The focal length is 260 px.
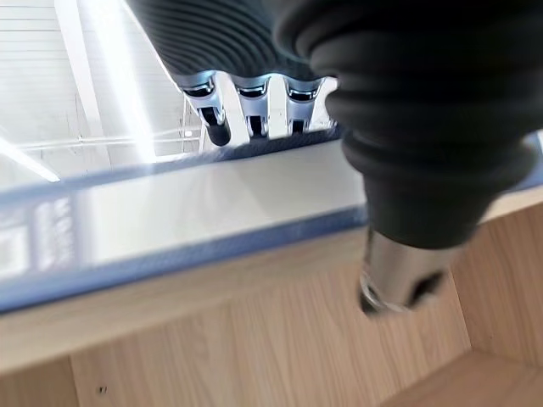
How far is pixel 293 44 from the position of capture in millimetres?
62

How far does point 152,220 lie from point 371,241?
0.066 metres

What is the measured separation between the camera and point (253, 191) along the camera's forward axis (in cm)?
9.0

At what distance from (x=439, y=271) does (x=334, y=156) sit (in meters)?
0.051

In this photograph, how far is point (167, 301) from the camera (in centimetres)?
10.1

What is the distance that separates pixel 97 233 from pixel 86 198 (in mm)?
11

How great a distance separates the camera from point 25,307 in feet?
0.247

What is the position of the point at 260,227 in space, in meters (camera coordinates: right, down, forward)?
(-0.006, 0.003, 0.094)

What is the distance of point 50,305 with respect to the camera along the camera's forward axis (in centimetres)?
7.8

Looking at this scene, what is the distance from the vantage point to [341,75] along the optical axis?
0.197ft

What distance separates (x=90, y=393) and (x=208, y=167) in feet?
1.378

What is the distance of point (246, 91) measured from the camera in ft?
0.373

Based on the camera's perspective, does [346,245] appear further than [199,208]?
Yes

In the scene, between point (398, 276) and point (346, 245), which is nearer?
point (398, 276)

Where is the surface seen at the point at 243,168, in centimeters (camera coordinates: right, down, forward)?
(-1.1, -1.7, 8.8)

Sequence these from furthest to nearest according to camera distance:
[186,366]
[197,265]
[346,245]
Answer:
[186,366], [346,245], [197,265]

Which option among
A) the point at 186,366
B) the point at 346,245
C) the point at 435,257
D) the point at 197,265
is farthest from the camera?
the point at 186,366

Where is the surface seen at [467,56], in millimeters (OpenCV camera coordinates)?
(33, -28, 46)

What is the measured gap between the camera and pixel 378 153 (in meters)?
0.064

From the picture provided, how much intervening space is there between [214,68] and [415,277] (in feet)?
0.290

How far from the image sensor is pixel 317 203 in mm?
96

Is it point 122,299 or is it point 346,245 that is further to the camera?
point 346,245

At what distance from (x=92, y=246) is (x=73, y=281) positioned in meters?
0.012
